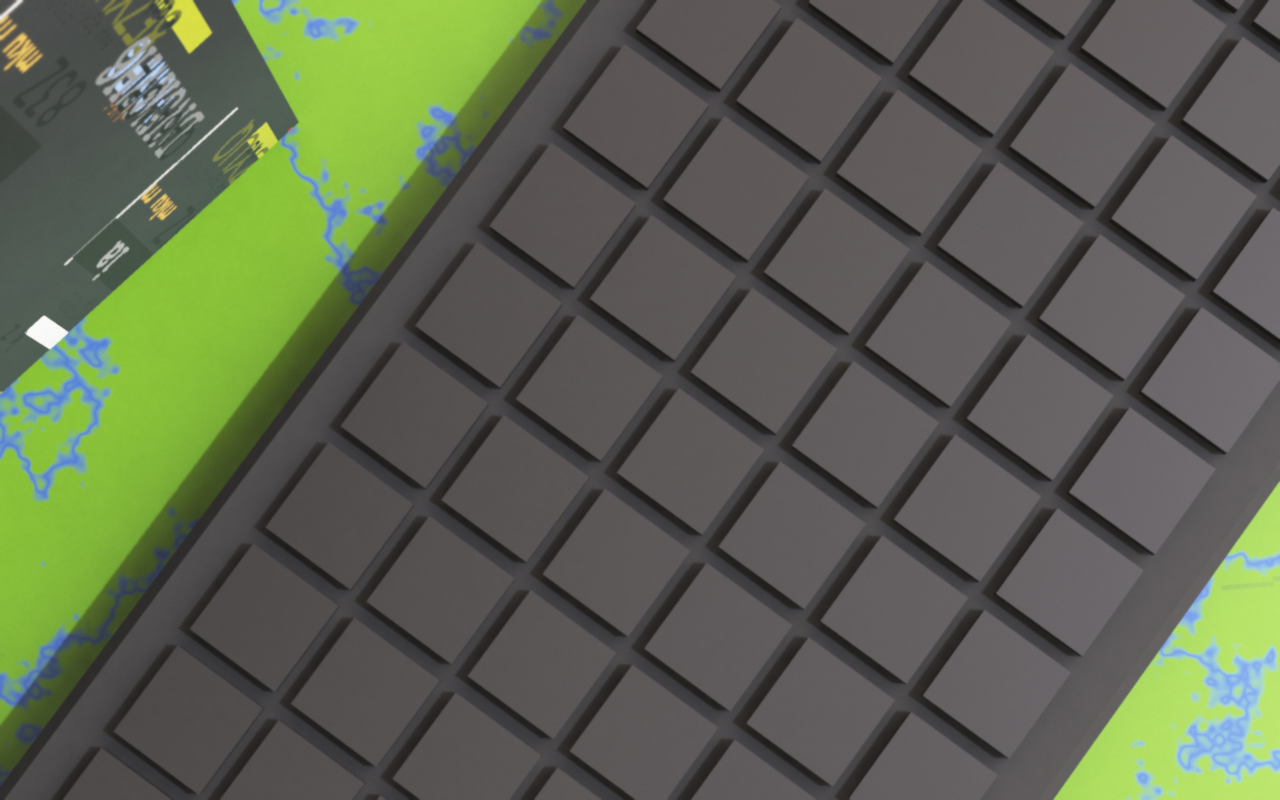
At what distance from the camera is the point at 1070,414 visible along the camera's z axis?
47.5 cm

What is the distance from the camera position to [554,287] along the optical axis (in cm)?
48.0

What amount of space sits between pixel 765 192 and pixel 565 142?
0.105ft

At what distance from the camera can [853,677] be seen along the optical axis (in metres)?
0.471

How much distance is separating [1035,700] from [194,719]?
126mm

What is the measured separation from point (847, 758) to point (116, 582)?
11.7cm

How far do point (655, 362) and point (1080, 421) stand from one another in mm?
65

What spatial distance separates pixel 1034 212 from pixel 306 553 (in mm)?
122

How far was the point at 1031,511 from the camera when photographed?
47.7cm

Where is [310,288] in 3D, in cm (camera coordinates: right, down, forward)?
(-5.2, -1.8, 49.4)

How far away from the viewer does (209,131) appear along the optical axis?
0.458 metres

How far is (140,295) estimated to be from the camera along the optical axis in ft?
1.620

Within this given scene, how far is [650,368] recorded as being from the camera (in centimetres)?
47.6

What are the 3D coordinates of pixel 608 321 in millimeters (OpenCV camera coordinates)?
(-5, -12, 479)

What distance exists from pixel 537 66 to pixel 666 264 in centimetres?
3.8

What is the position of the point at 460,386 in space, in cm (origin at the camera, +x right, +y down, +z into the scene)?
(-2.7, -0.2, 47.5)

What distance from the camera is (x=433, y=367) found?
0.476 m

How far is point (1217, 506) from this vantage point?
0.477 m
